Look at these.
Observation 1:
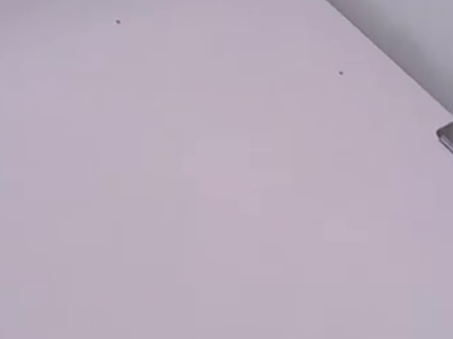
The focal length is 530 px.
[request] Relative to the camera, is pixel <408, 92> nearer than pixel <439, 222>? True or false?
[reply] false
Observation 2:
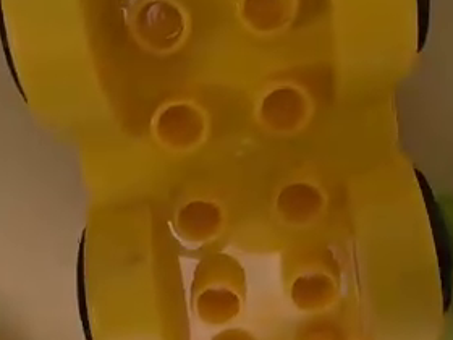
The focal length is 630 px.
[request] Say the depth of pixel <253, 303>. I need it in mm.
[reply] around 109 millimetres
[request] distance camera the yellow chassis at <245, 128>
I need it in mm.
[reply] around 97 millimetres
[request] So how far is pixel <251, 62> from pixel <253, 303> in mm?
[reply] around 42 millimetres
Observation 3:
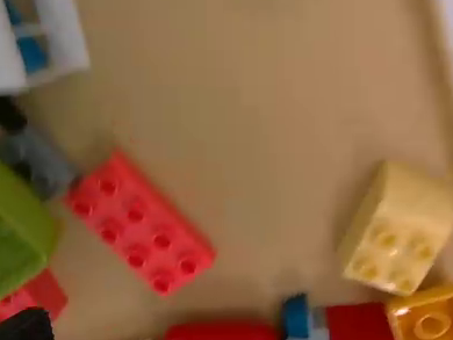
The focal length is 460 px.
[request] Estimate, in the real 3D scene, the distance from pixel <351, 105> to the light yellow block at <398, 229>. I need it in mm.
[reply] around 52 millimetres
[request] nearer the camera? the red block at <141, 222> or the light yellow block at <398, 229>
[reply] the light yellow block
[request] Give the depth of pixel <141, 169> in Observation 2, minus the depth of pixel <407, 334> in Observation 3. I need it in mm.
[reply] -91 millimetres
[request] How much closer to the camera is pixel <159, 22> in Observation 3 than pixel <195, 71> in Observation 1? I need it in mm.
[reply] 204 millimetres
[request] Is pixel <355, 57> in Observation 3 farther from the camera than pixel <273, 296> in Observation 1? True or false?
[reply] false
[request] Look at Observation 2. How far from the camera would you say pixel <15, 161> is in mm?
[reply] around 127 millimetres
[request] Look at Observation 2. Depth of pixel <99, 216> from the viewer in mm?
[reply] around 104 millimetres
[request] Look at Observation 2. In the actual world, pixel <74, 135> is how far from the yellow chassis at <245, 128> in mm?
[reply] around 26 millimetres
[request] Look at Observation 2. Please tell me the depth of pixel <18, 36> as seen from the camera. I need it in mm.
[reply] around 83 millimetres
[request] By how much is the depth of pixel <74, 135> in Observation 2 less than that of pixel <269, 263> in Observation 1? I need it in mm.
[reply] 202 millimetres
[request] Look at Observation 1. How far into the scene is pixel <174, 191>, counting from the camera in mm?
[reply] around 315 millimetres
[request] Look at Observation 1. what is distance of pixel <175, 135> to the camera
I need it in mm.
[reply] around 341 millimetres
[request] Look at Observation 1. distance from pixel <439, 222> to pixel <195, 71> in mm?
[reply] around 194 millimetres
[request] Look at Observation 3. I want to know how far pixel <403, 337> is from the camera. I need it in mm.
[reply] around 191 millimetres
